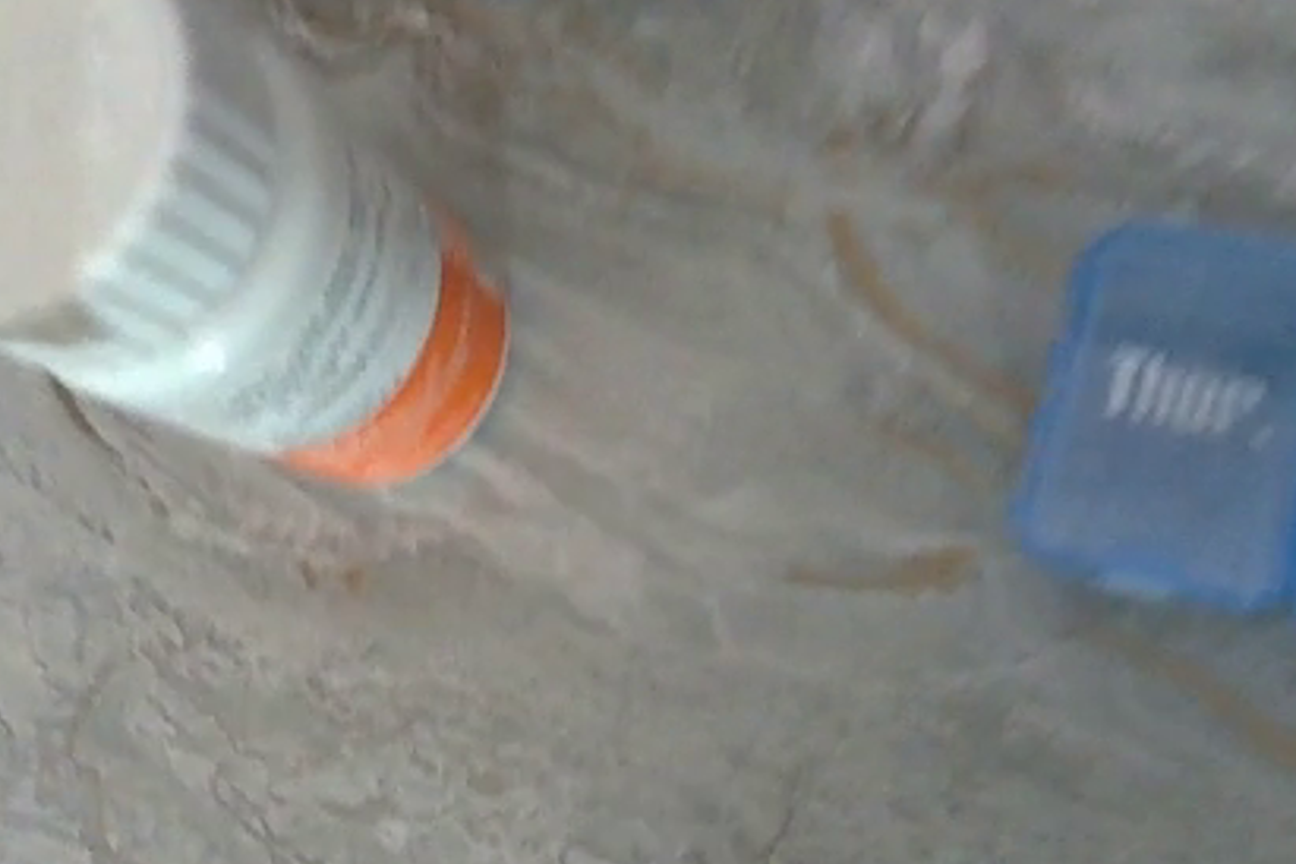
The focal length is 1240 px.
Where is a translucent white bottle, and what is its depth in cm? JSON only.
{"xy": [102, 184], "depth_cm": 11.2}
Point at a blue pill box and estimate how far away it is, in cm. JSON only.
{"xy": [1180, 420], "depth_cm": 13.2}
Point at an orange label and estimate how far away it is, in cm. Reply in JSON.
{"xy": [439, 405], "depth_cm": 17.0}
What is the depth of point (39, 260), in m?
0.113
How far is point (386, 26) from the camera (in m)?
0.201
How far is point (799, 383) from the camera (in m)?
0.169
